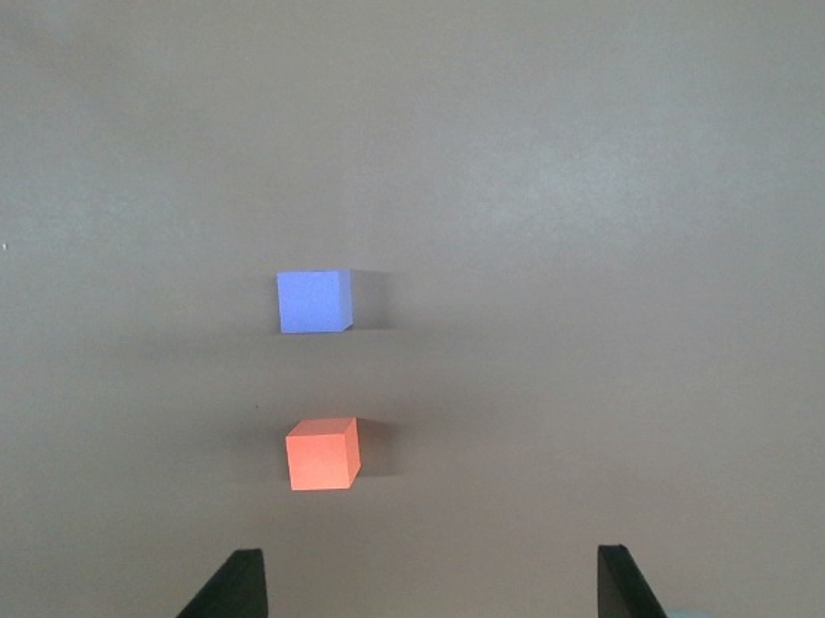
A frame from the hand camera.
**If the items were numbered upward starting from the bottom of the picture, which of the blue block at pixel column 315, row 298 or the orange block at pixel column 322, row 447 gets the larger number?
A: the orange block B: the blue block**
B

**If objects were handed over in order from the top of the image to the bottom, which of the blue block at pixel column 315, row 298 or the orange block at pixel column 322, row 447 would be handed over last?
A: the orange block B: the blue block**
A

